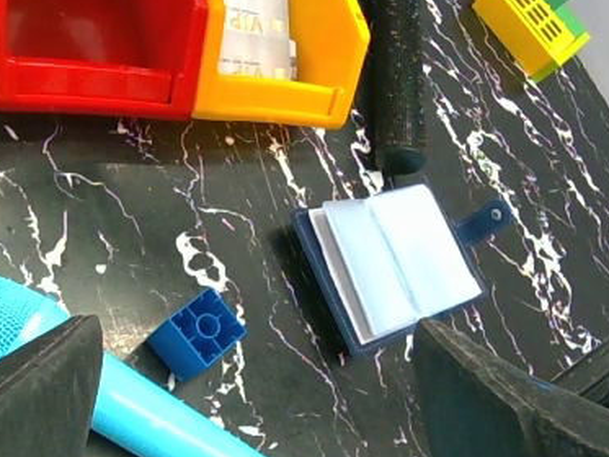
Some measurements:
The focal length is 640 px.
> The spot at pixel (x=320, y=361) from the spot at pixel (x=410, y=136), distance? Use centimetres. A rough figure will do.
19
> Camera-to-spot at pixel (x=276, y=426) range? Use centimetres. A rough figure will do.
37
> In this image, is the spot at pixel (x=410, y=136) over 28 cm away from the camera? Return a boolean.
True
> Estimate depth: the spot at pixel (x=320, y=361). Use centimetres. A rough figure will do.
41
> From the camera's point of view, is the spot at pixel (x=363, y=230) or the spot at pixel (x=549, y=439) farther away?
spot at pixel (x=363, y=230)
